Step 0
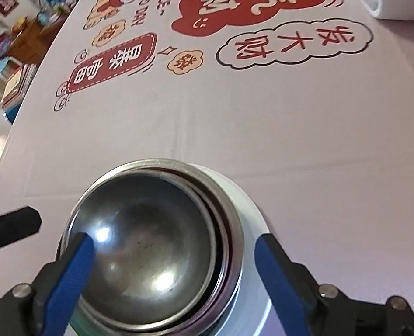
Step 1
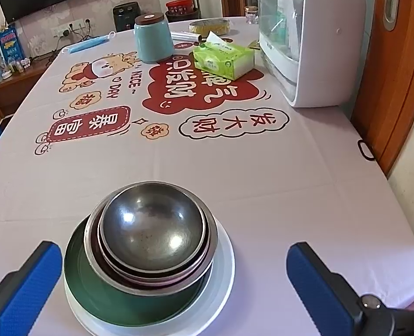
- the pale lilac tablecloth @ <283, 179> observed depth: 42.2 cm
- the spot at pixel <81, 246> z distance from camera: 30.6 cm
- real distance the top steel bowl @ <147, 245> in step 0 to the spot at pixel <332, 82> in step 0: 25.8 cm
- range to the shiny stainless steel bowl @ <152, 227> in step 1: 27.9 cm
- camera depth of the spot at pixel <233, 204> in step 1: 39.8 cm
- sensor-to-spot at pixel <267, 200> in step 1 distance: 39.7 cm
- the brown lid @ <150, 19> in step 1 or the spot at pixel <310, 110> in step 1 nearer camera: the spot at pixel <310, 110> in step 1
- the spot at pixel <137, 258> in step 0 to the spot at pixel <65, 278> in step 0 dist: 9.4 cm
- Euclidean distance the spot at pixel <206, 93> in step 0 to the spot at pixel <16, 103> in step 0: 129.6 cm
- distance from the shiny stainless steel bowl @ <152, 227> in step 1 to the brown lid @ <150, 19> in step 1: 62.4 cm
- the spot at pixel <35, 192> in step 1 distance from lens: 43.5 cm
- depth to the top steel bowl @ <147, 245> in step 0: 17.5 cm
